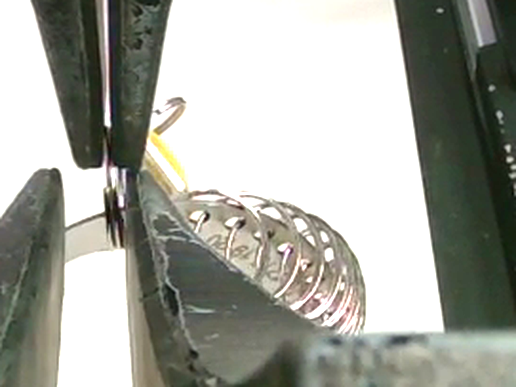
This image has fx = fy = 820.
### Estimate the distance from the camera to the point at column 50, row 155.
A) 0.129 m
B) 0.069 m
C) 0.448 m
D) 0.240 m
C

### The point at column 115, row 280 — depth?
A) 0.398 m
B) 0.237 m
A

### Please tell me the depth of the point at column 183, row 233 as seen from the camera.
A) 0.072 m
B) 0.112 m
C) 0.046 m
B

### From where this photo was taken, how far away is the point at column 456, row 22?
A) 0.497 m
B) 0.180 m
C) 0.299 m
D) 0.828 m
A

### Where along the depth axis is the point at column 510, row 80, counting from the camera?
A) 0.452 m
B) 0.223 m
A

